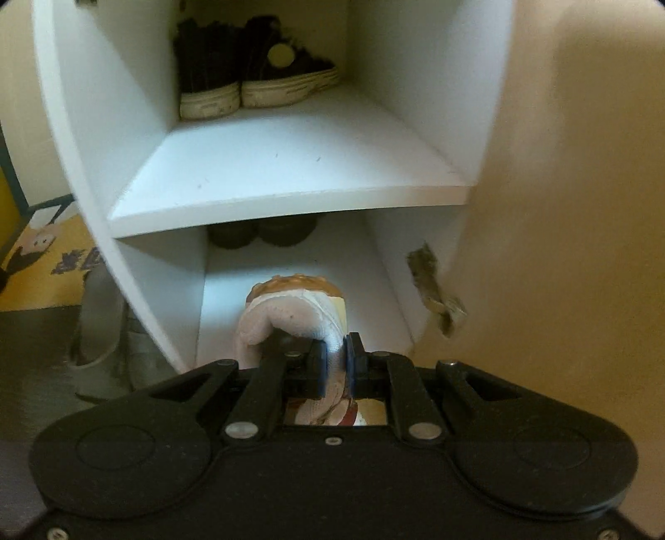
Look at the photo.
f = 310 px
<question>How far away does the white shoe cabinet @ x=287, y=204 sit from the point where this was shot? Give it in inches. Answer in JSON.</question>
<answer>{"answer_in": 8.1}</answer>
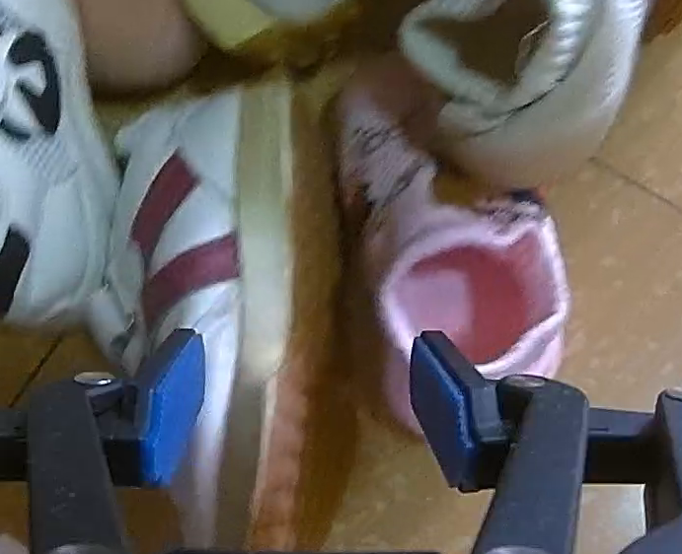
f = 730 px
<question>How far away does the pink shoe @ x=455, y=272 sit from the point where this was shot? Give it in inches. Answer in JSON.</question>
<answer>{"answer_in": 7.6}</answer>
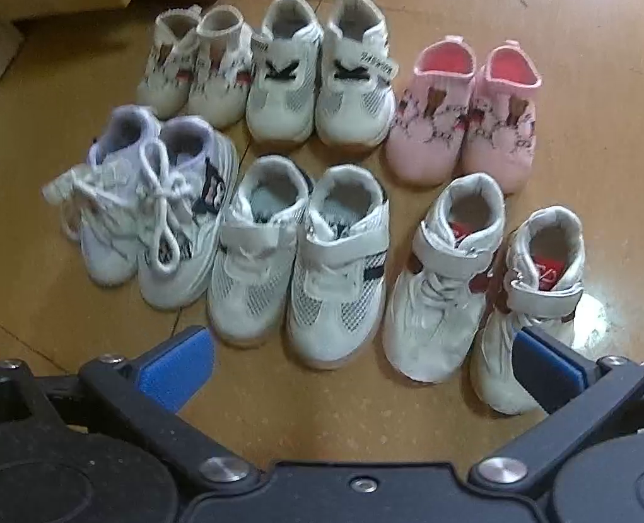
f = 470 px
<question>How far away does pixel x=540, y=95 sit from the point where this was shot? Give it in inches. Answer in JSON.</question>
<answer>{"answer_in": 15.8}</answer>
